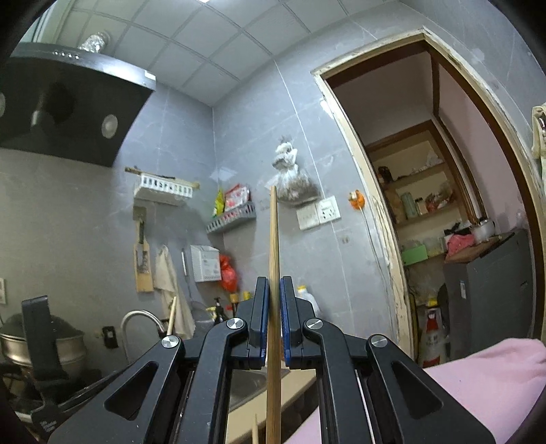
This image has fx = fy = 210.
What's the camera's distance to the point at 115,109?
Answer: Around 437 millimetres
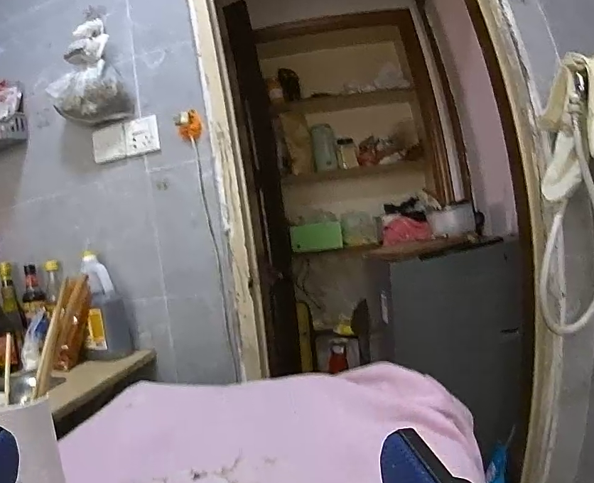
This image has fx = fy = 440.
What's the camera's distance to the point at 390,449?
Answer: Around 105 millimetres
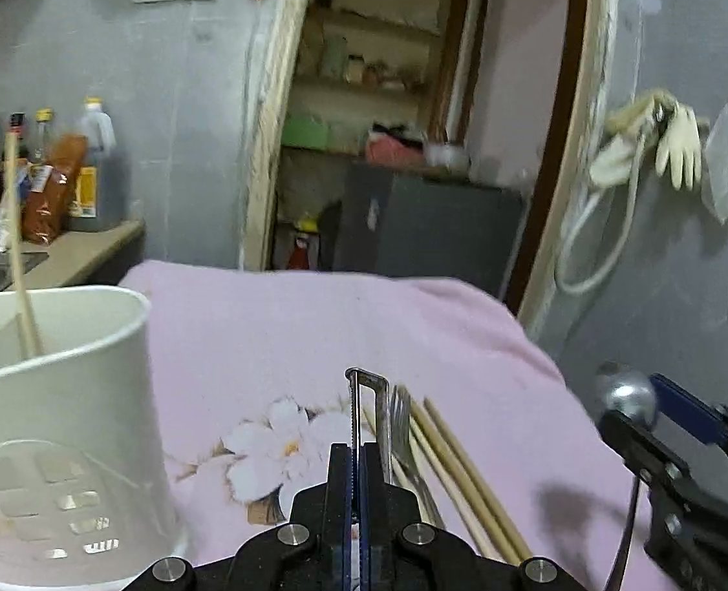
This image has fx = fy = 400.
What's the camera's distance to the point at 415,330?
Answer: Around 420 millimetres
